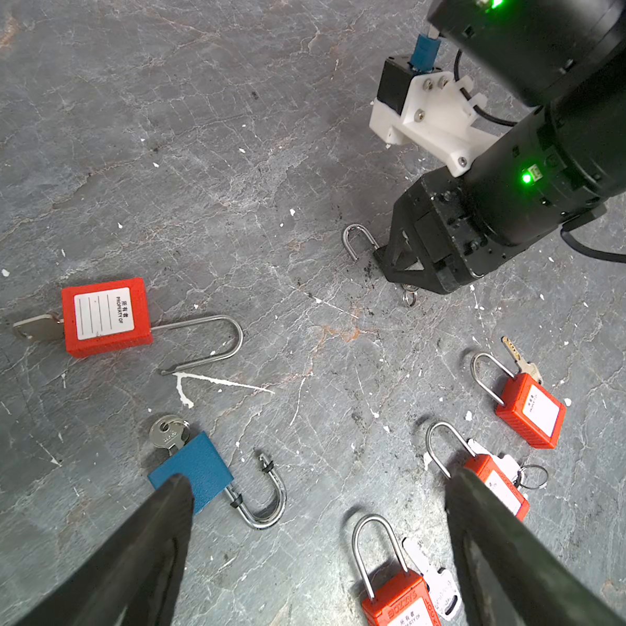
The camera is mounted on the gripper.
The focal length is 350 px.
Operator: Which side should I shove the thin key seen at (528, 368) from, left or right, so it slides out of the frame across the closer side edge?
Robot: left
Operator: If the red padlock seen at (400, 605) were moved slightly rightward in the frame, would it get farther from the thin key seen at (528, 368) in the image?
Robot: no
Operator: Compared with the thin key seen at (528, 368), does the red padlock have more room between it and the photo's top edge?
Robot: yes
Operator: If the image gets a direction arrow showing which way the gripper must move to reach the red padlock, does it point right or left?
Robot: right
